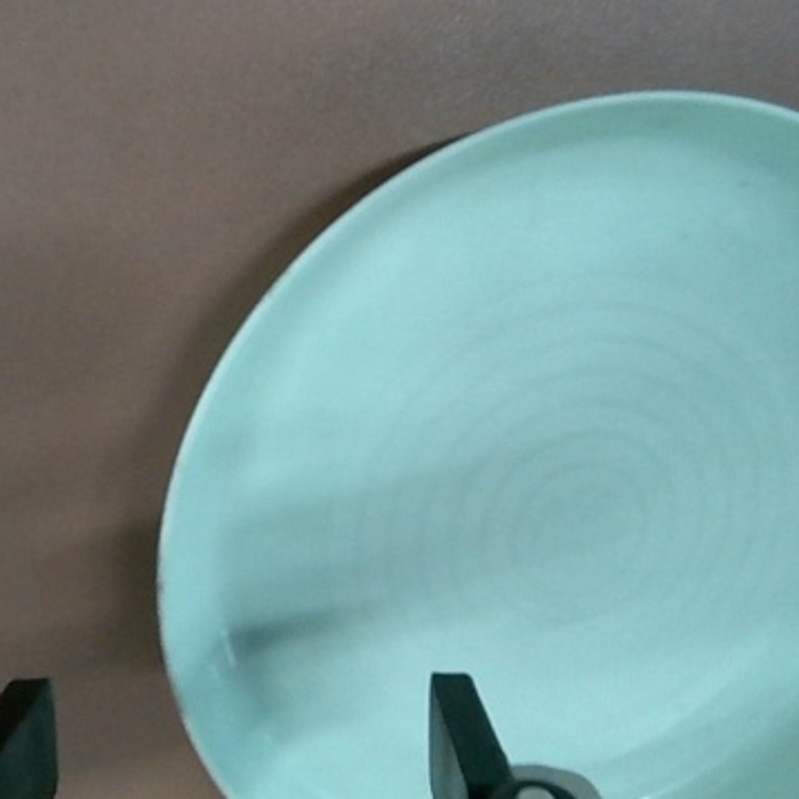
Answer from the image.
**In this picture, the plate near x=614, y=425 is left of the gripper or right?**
right

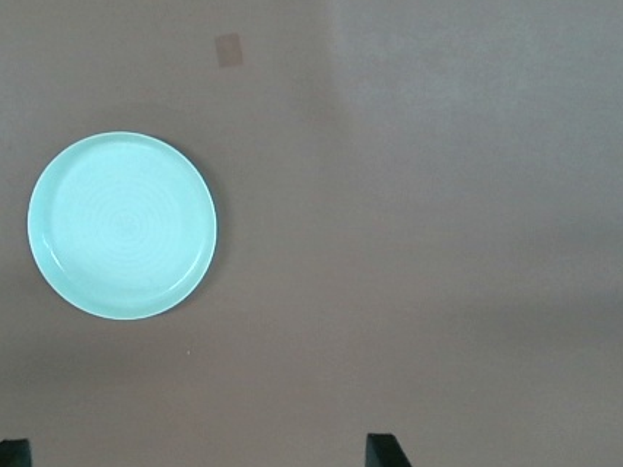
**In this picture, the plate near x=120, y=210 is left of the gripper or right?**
left

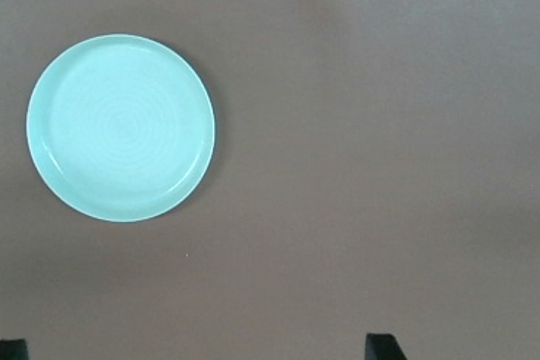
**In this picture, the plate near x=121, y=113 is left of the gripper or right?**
left

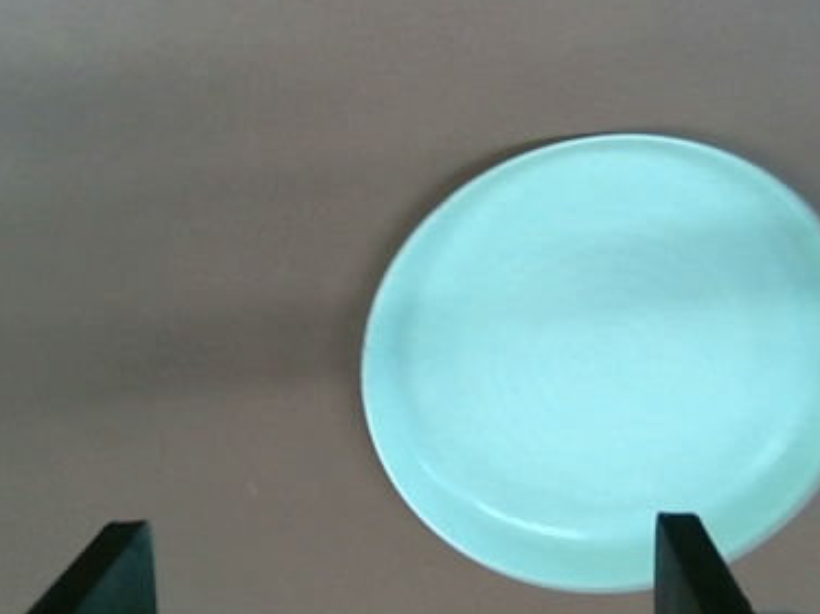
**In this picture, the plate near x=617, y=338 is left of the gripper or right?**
right

